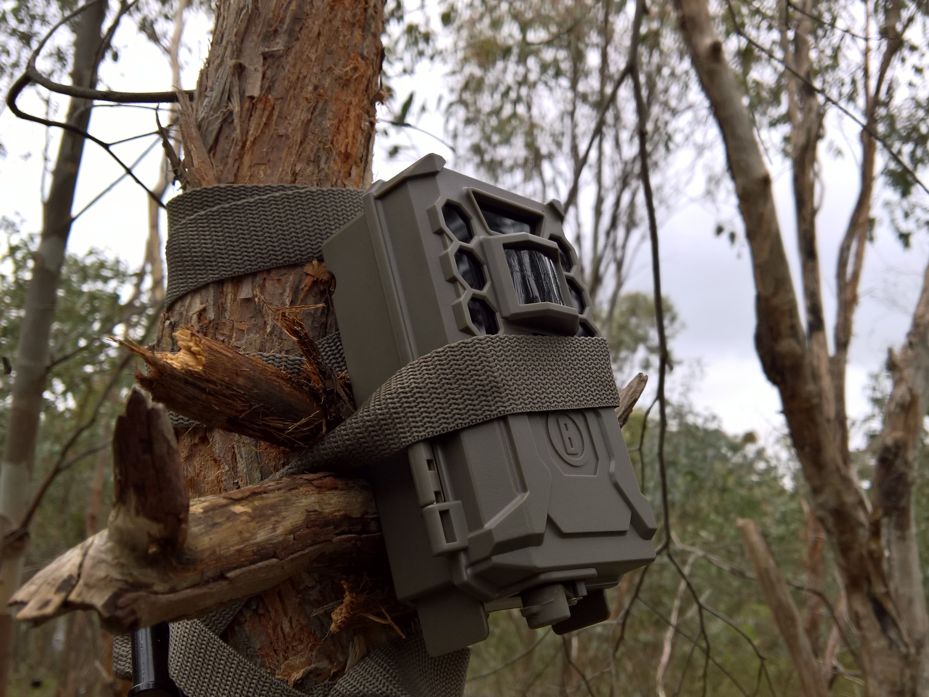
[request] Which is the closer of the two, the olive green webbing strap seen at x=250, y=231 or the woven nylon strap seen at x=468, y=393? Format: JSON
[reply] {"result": "woven nylon strap"}
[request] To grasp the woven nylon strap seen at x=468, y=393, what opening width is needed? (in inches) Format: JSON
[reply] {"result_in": 0.9}
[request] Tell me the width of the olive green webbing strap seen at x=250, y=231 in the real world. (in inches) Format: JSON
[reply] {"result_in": 1.1}
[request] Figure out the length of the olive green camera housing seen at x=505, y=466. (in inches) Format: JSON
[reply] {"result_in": 5.5}
